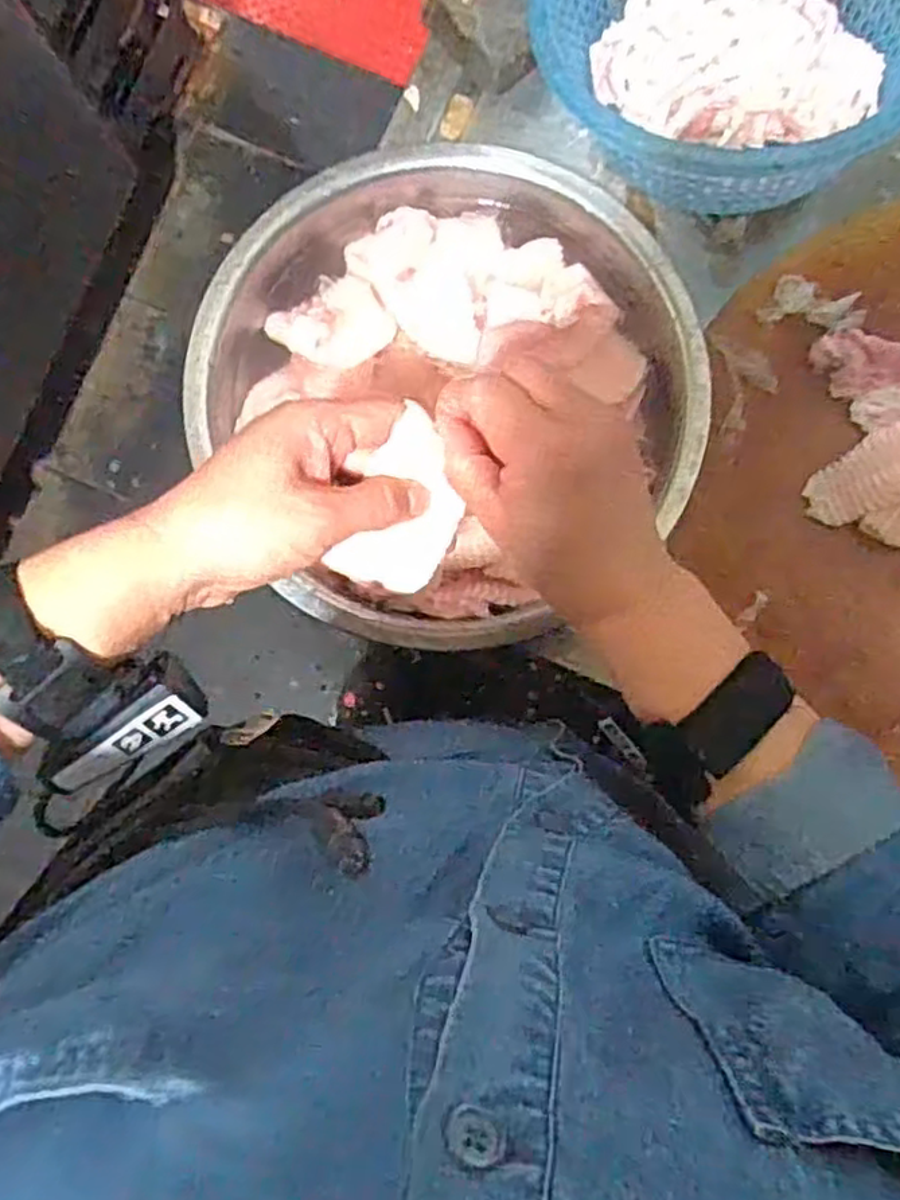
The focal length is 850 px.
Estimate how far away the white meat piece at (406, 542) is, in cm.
39.7
